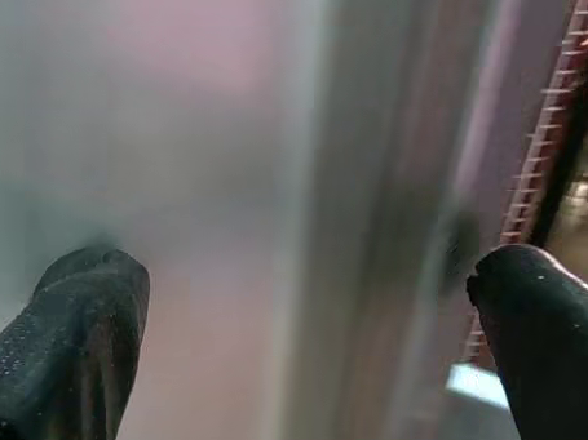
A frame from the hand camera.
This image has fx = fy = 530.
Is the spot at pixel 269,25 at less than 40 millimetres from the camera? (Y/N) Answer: N
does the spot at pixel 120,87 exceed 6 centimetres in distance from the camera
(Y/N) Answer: Y
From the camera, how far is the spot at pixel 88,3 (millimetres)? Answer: 85 millimetres from the camera.
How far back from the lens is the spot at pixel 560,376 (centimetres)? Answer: I'd say 7.2 centimetres.
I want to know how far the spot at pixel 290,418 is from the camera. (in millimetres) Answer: 119 millimetres or so.
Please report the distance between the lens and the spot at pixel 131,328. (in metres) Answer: The spot at pixel 131,328 sits about 0.078 metres away.
